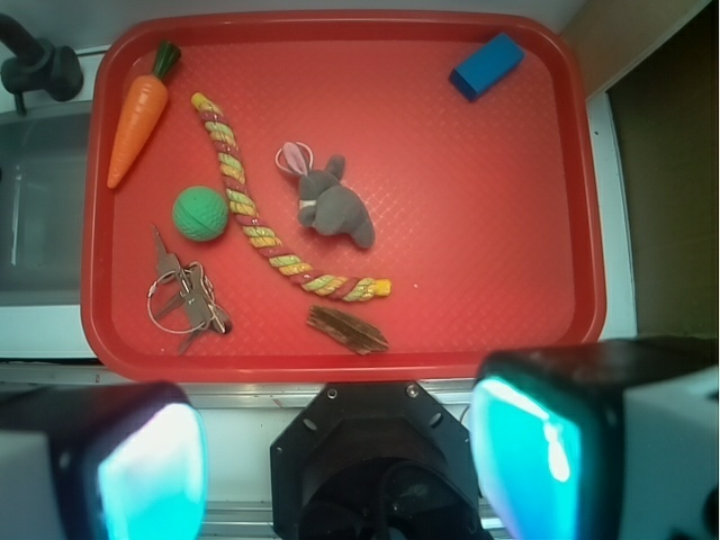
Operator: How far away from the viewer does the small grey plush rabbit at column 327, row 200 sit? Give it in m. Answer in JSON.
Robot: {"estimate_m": 0.264}
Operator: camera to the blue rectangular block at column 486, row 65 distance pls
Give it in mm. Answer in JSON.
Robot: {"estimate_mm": 303}
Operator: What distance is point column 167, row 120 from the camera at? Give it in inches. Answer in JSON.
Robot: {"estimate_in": 12.0}
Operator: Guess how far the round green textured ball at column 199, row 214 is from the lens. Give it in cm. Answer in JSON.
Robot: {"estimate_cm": 26.5}
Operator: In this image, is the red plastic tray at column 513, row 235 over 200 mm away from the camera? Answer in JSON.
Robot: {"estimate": true}
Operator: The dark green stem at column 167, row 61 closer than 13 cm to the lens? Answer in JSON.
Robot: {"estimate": false}
